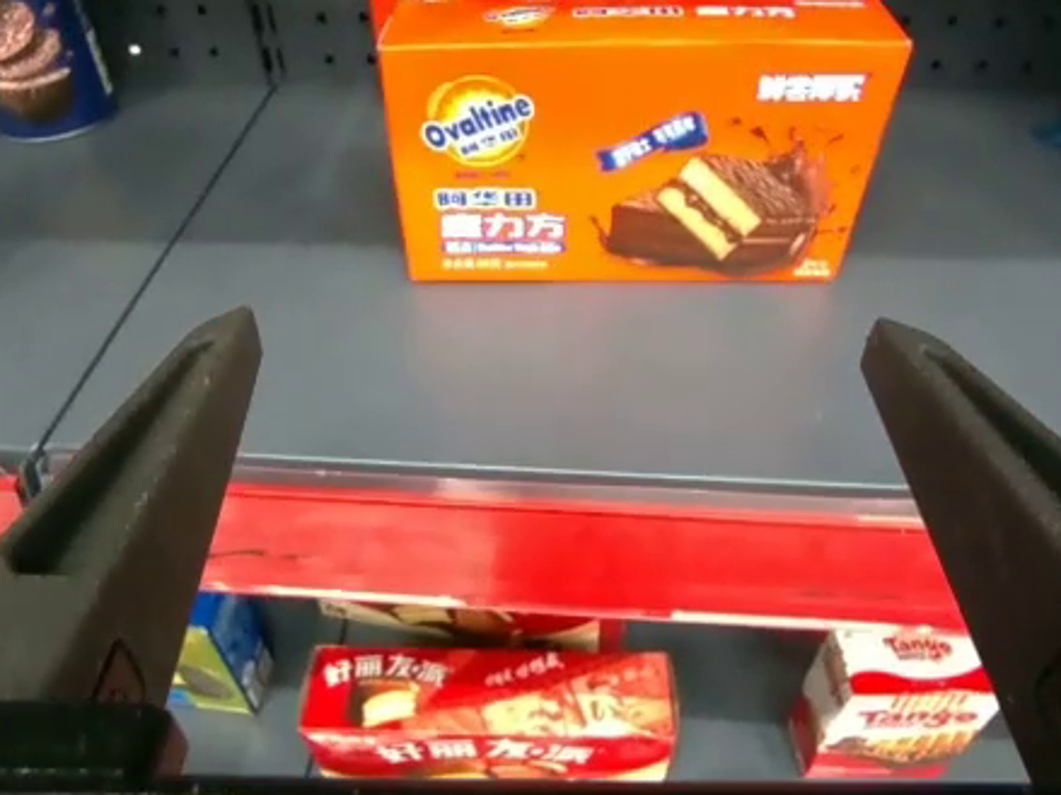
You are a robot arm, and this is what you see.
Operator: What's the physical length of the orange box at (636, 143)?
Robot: 16.6cm, roughly.
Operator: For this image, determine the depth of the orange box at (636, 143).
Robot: 27.0cm or so.
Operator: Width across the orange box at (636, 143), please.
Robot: 9.8cm
